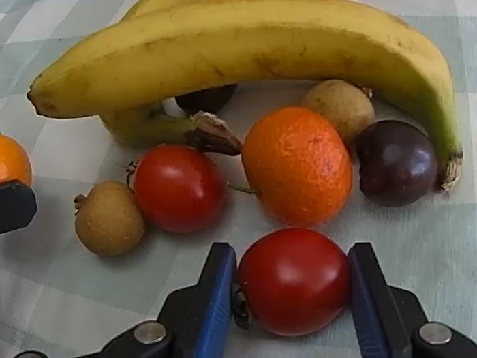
The distance from the camera to the red tomato is 10.7 centimetres.
The red tomato measures 3.1 centimetres across.
